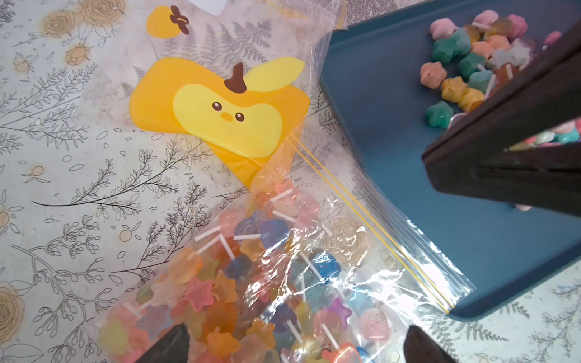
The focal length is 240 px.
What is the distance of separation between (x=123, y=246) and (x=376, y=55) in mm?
277

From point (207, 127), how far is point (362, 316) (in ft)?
0.574

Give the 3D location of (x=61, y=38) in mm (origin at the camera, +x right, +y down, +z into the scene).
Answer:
(-212, -123, 241)

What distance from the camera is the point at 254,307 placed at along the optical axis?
161mm

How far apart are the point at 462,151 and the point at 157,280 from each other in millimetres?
187

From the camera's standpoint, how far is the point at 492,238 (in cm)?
19.7

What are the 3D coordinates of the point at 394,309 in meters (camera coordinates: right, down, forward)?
(0.081, 0.094, 0.179)

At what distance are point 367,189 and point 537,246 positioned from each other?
6.06 inches

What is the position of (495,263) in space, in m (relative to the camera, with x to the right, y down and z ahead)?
(0.172, 0.064, 0.191)

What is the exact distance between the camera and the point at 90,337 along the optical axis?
0.554 feet

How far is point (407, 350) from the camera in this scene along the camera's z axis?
86mm

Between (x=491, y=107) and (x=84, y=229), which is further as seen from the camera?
(x=84, y=229)

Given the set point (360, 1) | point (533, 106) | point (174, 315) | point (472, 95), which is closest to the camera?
point (533, 106)

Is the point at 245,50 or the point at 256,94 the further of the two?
the point at 245,50

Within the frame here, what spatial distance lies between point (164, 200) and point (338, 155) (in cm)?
15.1

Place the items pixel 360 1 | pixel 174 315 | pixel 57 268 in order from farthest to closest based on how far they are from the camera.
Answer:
pixel 360 1, pixel 57 268, pixel 174 315

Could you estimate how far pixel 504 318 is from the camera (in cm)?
18.2

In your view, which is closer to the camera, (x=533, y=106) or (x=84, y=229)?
(x=533, y=106)

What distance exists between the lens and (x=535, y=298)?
0.615 ft

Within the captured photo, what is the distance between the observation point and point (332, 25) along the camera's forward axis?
25.9 cm

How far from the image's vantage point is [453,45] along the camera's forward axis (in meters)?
0.237

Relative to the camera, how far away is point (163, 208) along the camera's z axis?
7.78 inches

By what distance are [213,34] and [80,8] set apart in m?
0.128
